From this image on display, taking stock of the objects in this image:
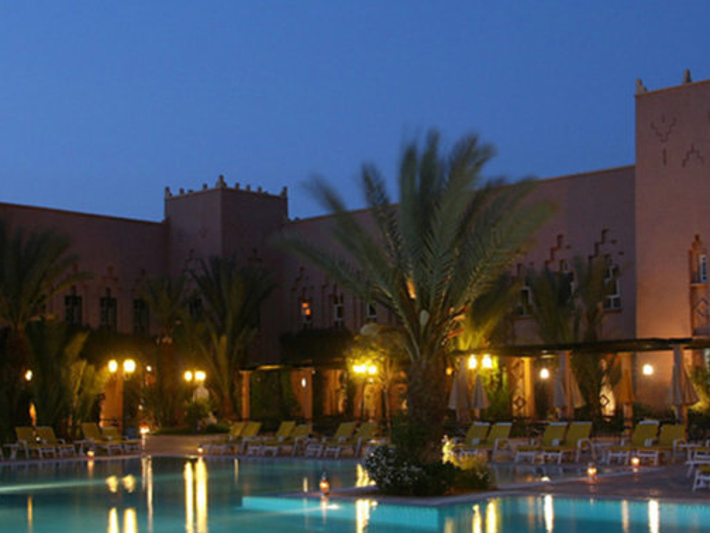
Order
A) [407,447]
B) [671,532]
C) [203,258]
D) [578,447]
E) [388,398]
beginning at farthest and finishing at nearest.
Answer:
[203,258], [388,398], [578,447], [407,447], [671,532]

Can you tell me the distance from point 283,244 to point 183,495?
13.3 feet

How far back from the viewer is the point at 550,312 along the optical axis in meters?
26.7

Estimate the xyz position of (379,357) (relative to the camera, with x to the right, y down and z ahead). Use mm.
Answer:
(572, 2105, 25702)

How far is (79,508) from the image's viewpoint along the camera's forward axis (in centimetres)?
1457

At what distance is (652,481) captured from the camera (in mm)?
14735

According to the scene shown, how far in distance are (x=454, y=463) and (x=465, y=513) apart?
1607 mm

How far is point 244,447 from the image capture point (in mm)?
24940

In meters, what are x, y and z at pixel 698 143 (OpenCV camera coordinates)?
(8.38, -3.01, 27.26)

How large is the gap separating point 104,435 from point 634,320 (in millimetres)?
13686

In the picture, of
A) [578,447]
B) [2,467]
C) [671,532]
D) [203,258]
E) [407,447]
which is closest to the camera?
[671,532]

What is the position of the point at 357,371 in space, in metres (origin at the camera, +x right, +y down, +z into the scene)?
(0.05, 2.32, 24.49)

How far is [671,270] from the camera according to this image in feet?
90.0

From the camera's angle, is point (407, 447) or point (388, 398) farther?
point (388, 398)

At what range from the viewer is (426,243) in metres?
13.7

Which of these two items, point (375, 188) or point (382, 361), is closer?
point (375, 188)

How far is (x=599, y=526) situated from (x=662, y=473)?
5059 millimetres

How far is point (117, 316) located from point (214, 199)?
501 cm

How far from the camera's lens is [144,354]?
34117mm

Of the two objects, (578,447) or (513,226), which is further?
(578,447)

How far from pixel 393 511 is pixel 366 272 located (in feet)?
10.3

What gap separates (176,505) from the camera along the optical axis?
14.6m

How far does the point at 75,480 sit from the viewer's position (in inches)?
761
